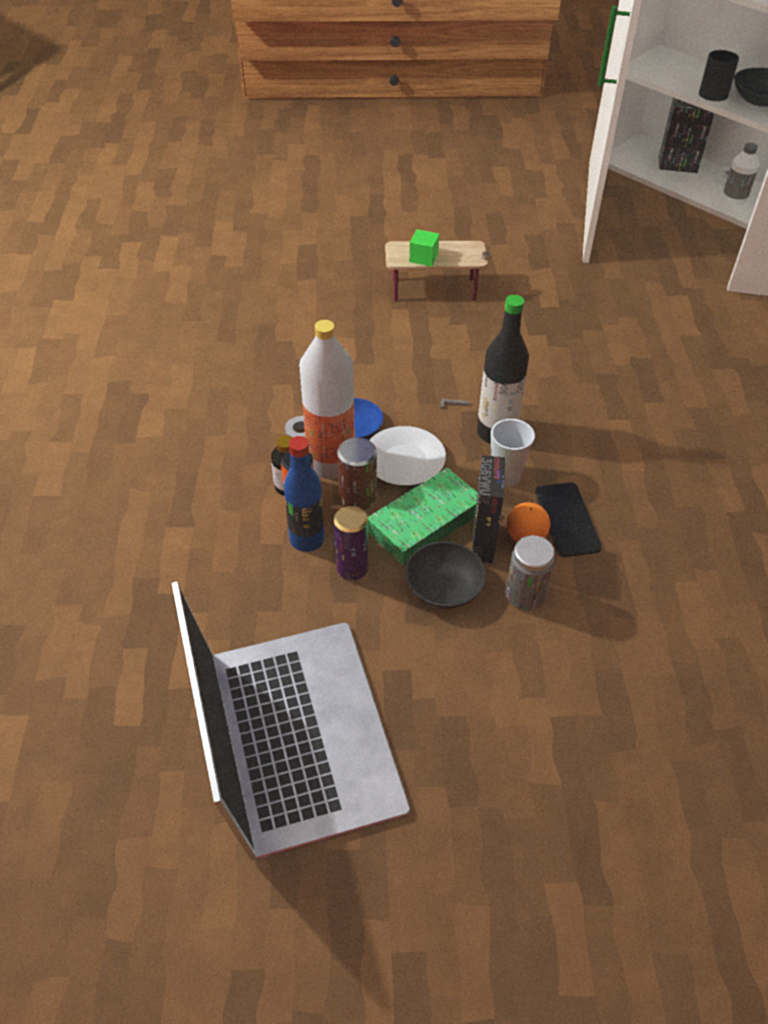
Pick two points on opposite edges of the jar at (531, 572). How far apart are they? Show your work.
Real span ≈ 6.2 cm
Opposite edges: (510, 568), (550, 577)
Span in pixels = √((550 − 510)² + (577 − 568)²) = 41 px
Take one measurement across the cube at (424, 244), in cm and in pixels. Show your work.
Real span ≈ 6.9 cm
Opposite edges: (420, 264), (427, 231)
Span in pixels = √((427 − 420)² + (264 − 231)²) = 34 px
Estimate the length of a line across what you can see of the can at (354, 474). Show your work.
Real span ≈ 6.2 cm
Opposite edges: (339, 474), (376, 474)
Span in pixels = 376 − 339 = 37 px
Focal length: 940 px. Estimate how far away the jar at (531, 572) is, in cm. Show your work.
Distance from the camera = focal length × real span / span in pixels = 940 × 6.2 / 41 = 142.1 cm
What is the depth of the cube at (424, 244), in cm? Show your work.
Distance from the camera = focal length × real span / span in pixels = 940 × 6.9 / 34 = 190.8 cm
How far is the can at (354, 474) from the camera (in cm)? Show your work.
Distance from the camera = focal length × real span / span in pixels = 940 × 6.2 / 37 = 157.5 cm
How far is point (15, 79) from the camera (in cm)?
269.5
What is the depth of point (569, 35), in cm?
291.2
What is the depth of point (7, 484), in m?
1.681
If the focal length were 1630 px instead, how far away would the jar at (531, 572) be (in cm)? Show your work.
Distance from the camera = focal length × real span / span in pixels = 1630 × 6.2 / 41 = 246.5 cm
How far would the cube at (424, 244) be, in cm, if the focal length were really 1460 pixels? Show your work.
Distance from the camera = focal length × real span / span in pixels = 1460 × 6.9 / 34 = 296.3 cm
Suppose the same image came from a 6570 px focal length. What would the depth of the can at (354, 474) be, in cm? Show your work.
Distance from the camera = focal length × real span / span in pixels = 6570 × 6.2 / 37 = 1100.9 cm
